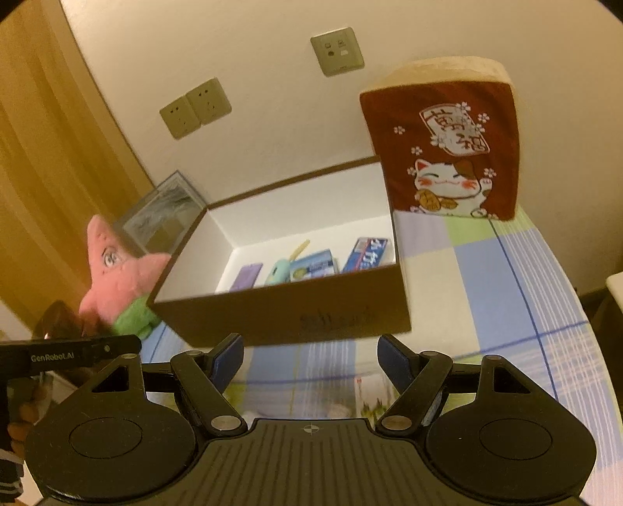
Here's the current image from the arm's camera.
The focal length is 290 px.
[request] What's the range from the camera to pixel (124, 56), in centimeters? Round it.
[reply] 44 centimeters.
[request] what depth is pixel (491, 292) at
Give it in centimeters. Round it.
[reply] 32 centimeters.
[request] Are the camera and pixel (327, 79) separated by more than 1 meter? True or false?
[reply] False.
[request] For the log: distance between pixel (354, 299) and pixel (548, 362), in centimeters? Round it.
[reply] 24 centimeters.
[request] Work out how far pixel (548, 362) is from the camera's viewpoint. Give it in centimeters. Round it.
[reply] 22 centimeters.
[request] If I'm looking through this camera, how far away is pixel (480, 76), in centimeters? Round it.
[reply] 26 centimeters.
